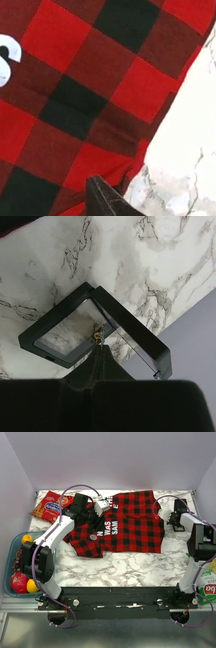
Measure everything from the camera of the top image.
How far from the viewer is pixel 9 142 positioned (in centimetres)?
28.5

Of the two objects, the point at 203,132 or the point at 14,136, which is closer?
the point at 14,136

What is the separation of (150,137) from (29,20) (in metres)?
0.124

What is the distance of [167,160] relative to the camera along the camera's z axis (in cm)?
32.3

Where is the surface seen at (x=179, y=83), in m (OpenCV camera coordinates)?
(0.052, -0.018, 0.318)

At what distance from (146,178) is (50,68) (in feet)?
0.361

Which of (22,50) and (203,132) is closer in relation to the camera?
(22,50)

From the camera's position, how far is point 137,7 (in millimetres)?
304

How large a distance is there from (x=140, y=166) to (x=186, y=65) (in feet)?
0.268

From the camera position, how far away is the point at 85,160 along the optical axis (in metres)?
0.291

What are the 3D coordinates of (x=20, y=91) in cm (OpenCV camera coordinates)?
(-6.2, -1.2, 28.7)

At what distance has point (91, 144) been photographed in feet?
0.977

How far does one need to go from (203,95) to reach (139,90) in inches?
2.40

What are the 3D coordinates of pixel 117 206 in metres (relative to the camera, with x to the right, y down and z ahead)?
(0.003, 0.026, 0.111)

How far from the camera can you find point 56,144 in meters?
0.292

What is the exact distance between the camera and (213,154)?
0.333 m

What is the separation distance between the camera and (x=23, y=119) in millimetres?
290

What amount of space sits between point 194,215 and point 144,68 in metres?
0.119

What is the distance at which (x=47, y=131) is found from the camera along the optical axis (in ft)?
0.963

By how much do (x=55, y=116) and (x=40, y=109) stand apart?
0.039ft
